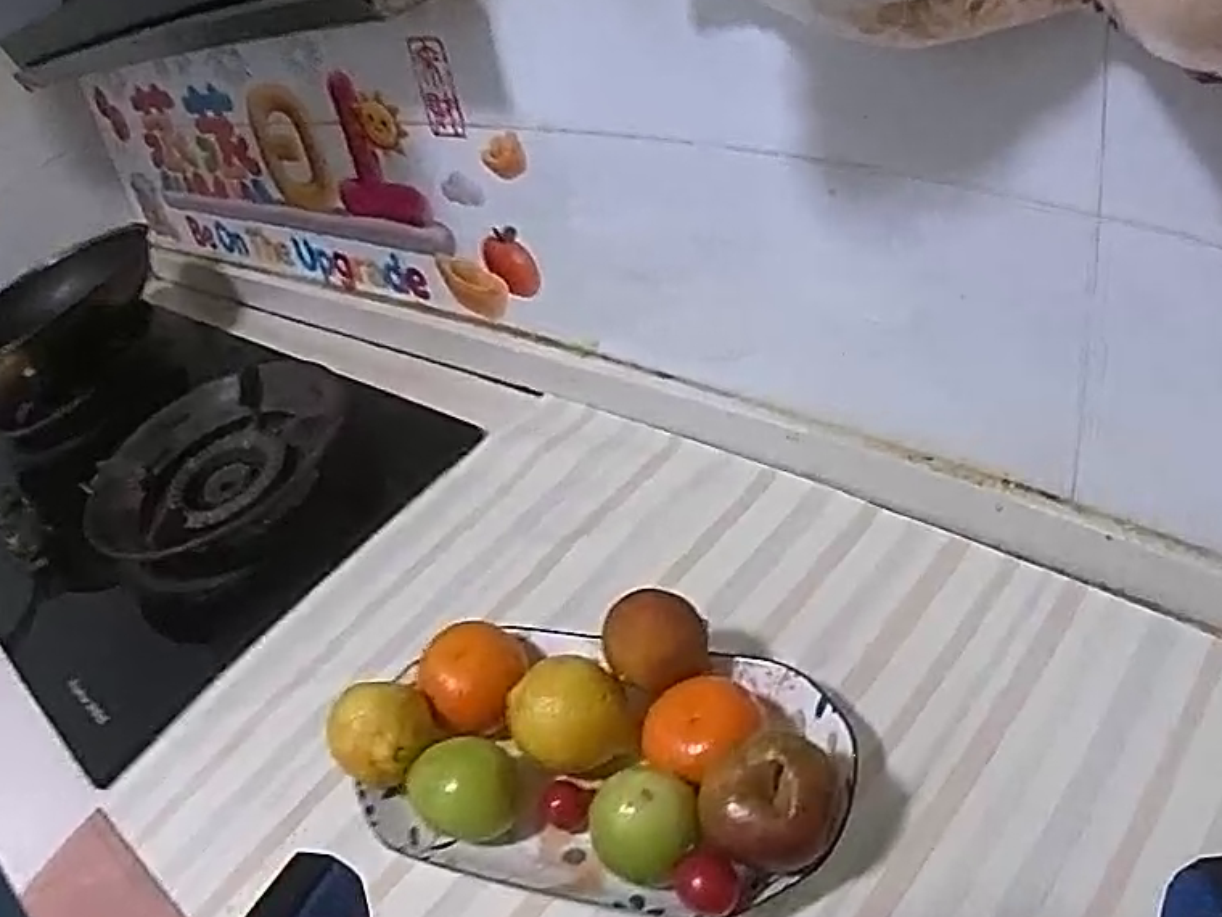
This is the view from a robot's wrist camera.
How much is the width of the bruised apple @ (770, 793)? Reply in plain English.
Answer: About 2.4 inches.
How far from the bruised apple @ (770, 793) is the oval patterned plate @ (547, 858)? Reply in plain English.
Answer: That's roughly 5.3 inches.
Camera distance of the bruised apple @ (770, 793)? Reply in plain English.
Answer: It's about 16.9 inches away.
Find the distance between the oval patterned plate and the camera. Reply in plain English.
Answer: The depth is 19.1 inches.
